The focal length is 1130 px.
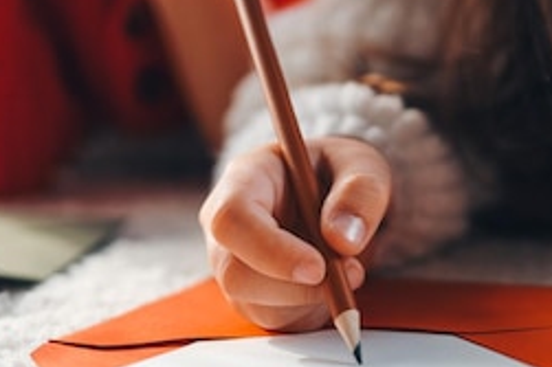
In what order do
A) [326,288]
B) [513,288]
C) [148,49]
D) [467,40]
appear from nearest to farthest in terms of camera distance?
[326,288], [513,288], [467,40], [148,49]

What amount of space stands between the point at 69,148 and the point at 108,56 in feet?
0.28

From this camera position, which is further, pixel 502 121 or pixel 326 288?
pixel 502 121

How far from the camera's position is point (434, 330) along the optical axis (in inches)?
17.7

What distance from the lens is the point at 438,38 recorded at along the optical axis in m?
0.66

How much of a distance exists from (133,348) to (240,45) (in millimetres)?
428

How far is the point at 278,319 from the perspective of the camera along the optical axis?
17.5 inches

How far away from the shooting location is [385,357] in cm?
42

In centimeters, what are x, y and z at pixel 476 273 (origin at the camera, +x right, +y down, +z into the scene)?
(10, 4, 56)

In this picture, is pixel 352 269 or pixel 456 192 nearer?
pixel 352 269

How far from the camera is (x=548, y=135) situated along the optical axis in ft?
2.06

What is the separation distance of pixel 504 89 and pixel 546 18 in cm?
6

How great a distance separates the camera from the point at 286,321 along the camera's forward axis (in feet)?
1.46

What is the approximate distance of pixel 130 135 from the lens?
953 millimetres

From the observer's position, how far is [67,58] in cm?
93

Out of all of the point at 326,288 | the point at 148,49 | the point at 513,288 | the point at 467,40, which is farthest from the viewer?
the point at 148,49

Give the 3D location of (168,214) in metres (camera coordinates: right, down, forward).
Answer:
(-0.07, 0.02, 0.73)

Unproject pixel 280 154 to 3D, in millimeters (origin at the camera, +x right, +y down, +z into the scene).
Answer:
(2, -12, 491)

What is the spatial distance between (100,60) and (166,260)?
345 millimetres

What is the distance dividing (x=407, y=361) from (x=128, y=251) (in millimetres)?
246

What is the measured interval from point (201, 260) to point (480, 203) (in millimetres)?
168

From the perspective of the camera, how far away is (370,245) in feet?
1.77

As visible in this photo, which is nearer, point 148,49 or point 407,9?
point 407,9
